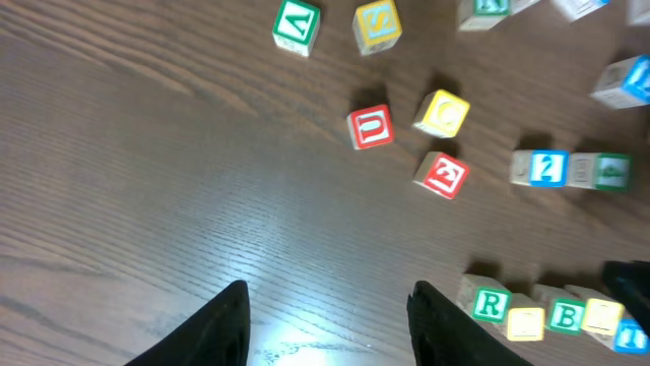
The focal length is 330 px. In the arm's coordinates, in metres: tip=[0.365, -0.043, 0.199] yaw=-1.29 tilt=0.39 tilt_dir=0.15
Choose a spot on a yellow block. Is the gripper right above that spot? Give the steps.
Yellow block: at (603, 311)
Spot straight below the gripper: (314, 205)
Error right in the image ~ 0.252 m
Error up in the image ~ -0.088 m
Image right, in the arm's axes = (cos(yaw), sin(yaw)) = (cos(-1.29), sin(-1.29)) = (0.277, -0.961)
Image up, in the arm's axes = (-sin(yaw), cos(yaw)) = (0.961, 0.277)
Move = error right * image right + error up * image up = 0.252 * (0.277, -0.961) + (-0.088) * (0.961, 0.277) = (-0.015, -0.267) m
Target = tip + move = (0.365, -0.043) + (-0.015, -0.267) = (0.350, -0.310) m
Distance to move = sqrt((-0.015)**2 + (-0.267)**2) = 0.267 m
Lined up (within 0.02 m)? 0.267 >= 0.02, so no
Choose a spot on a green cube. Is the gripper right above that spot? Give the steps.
Green cube: at (301, 25)
Spot straight below the gripper: (314, 205)
Error right in the image ~ -0.011 m
Error up in the image ~ 0.145 m
Image right, in the arm's axes = (cos(yaw), sin(yaw)) = (cos(-1.29), sin(-1.29)) = (0.277, -0.961)
Image up, in the arm's axes = (-sin(yaw), cos(yaw)) = (0.961, 0.277)
Move = error right * image right + error up * image up = -0.011 * (0.277, -0.961) + 0.145 * (0.961, 0.277) = (0.136, 0.051) m
Target = tip + move = (0.365, -0.043) + (0.136, 0.051) = (0.501, 0.008) m
Distance to move = sqrt(0.136**2 + 0.051**2) = 0.145 m
Lined up (within 0.02 m)? 0.145 >= 0.02, so no
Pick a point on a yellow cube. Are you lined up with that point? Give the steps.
Yellow cube: at (376, 24)
Spot straight below the gripper: (314, 205)
Error right in the image ~ 0.047 m
Error up in the image ~ 0.147 m
Image right, in the arm's axes = (cos(yaw), sin(yaw)) = (cos(-1.29), sin(-1.29)) = (0.277, -0.961)
Image up, in the arm's axes = (-sin(yaw), cos(yaw)) = (0.961, 0.277)
Move = error right * image right + error up * image up = 0.047 * (0.277, -0.961) + 0.147 * (0.961, 0.277) = (0.154, -0.004) m
Target = tip + move = (0.365, -0.043) + (0.154, -0.004) = (0.519, -0.047) m
Distance to move = sqrt(0.154**2 + (-0.004)**2) = 0.154 m
Lined up (within 0.02 m)? 0.154 >= 0.02, so no
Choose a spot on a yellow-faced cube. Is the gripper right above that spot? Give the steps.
Yellow-faced cube: at (443, 111)
Spot straight below the gripper: (314, 205)
Error right in the image ~ 0.102 m
Error up in the image ~ 0.081 m
Image right, in the arm's axes = (cos(yaw), sin(yaw)) = (cos(-1.29), sin(-1.29)) = (0.277, -0.961)
Image up, in the arm's axes = (-sin(yaw), cos(yaw)) = (0.961, 0.277)
Move = error right * image right + error up * image up = 0.102 * (0.277, -0.961) + 0.081 * (0.961, 0.277) = (0.106, -0.076) m
Target = tip + move = (0.365, -0.043) + (0.106, -0.076) = (0.471, -0.119) m
Distance to move = sqrt(0.106**2 + (-0.076)**2) = 0.130 m
Lined up (within 0.02 m)? 0.130 >= 0.02, so no
